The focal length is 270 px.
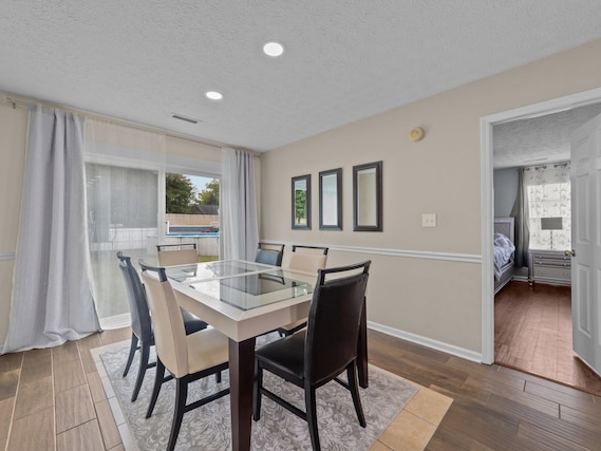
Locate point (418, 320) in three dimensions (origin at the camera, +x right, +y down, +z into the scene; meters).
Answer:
(1.19, 0.95, 2.76)

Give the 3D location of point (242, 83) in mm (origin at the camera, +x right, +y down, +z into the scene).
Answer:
(-515, -1255, 2433)

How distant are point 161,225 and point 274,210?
5.63ft

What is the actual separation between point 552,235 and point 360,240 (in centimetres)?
472

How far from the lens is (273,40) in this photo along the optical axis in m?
1.86

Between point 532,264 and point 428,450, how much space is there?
18.3 feet

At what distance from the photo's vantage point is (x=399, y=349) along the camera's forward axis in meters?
2.64

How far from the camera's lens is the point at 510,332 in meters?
3.01

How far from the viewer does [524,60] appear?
6.92 ft

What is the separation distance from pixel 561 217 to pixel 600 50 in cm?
460

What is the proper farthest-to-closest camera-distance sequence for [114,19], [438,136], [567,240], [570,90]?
[567,240] > [438,136] > [570,90] > [114,19]

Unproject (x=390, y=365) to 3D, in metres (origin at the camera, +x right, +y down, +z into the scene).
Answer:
(0.76, 1.19, 2.33)

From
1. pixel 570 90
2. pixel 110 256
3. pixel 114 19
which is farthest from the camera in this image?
pixel 110 256

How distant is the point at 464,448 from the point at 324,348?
3.13 ft

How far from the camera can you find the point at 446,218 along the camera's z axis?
2.58 m

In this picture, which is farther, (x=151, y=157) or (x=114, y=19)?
(x=151, y=157)

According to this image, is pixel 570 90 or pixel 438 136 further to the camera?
pixel 438 136

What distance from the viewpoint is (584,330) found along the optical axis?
2305mm

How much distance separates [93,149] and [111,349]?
2081 mm

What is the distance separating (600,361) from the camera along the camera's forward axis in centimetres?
209

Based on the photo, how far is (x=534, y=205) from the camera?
558 centimetres

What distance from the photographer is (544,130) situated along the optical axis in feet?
11.9

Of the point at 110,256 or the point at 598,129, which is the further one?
the point at 110,256
